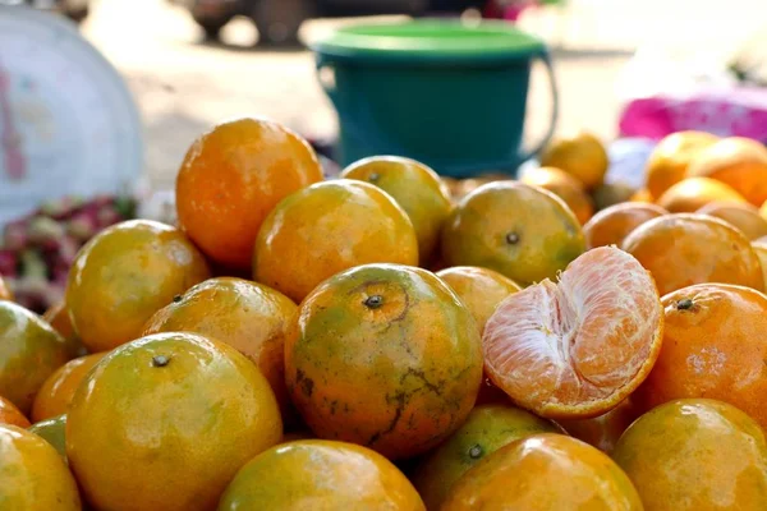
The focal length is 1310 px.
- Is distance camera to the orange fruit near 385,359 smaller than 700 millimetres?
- Yes.
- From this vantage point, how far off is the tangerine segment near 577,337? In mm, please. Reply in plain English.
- The tangerine segment near 577,337 appears at a camera distance of 499 millimetres.
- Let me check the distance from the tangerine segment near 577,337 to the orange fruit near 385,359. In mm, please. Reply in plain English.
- The distance of the tangerine segment near 577,337 from the orange fruit near 385,359 is about 82 millimetres.
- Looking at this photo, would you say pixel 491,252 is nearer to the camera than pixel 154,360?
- No.
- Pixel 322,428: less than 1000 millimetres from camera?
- Yes.
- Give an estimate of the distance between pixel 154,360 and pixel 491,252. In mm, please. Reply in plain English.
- Straight-line distance, pixel 154,360 to pixel 491,252: 201 millimetres.
